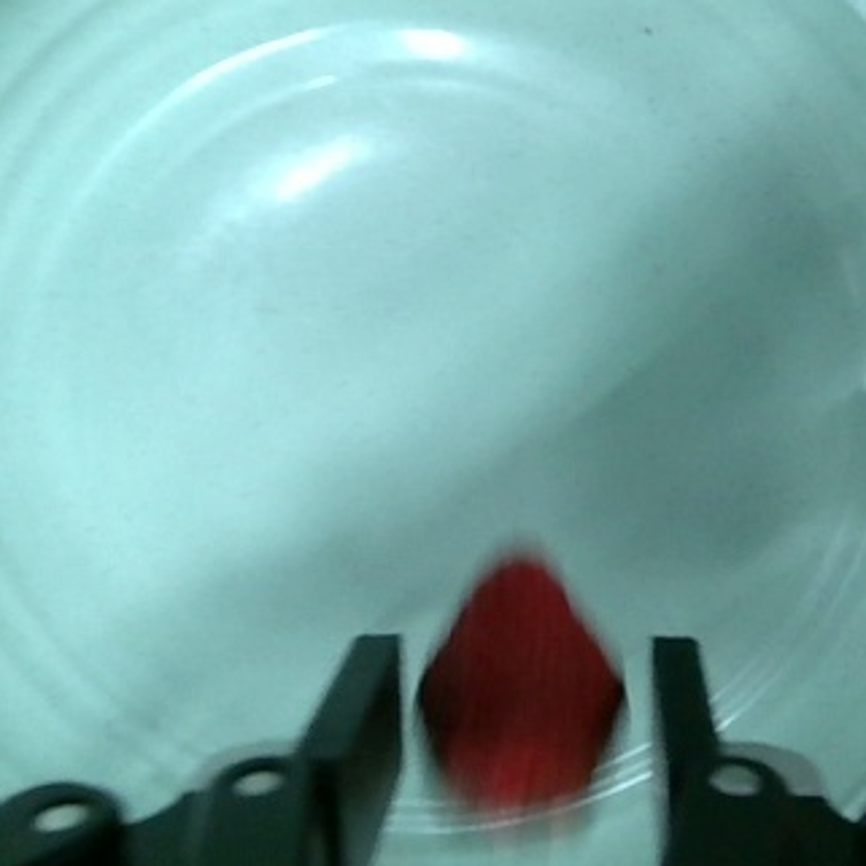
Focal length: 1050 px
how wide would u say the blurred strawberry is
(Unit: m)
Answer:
0.028 m
